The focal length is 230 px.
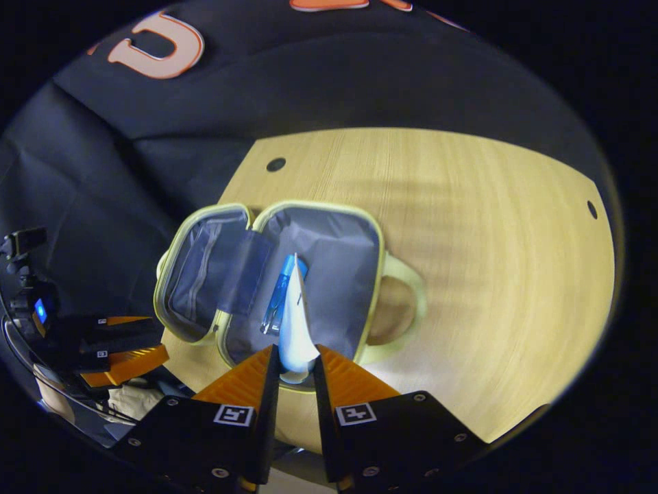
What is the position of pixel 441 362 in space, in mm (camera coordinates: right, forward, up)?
(176, 253, -186)

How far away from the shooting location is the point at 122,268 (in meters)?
0.540

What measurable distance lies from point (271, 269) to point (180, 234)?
0.824 feet

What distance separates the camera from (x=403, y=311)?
0.307 meters

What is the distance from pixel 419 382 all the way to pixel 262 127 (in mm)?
702

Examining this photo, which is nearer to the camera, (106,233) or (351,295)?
(351,295)

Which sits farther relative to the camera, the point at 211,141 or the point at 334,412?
the point at 211,141

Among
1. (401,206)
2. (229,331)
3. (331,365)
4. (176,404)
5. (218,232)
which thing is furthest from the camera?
(218,232)

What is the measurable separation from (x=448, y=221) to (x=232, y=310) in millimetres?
395

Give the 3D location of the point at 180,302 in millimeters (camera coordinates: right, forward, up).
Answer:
(-305, 371, -134)

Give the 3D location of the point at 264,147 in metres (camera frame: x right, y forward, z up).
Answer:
(-0.176, 0.572, 0.335)

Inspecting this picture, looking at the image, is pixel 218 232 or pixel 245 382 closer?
pixel 245 382

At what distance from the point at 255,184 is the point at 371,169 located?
29.0cm

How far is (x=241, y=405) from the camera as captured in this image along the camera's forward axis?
0.217 feet

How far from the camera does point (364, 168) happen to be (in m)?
0.437

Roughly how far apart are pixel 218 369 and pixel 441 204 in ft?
1.766

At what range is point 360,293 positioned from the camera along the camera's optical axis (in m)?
0.321

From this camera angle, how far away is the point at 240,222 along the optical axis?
410 mm

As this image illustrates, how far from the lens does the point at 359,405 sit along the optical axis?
0.226 feet

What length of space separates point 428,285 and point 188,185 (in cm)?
78.5

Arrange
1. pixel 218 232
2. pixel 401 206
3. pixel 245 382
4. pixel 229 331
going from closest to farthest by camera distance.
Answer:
1. pixel 245 382
2. pixel 229 331
3. pixel 401 206
4. pixel 218 232

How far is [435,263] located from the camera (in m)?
0.323

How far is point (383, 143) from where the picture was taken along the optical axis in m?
0.449
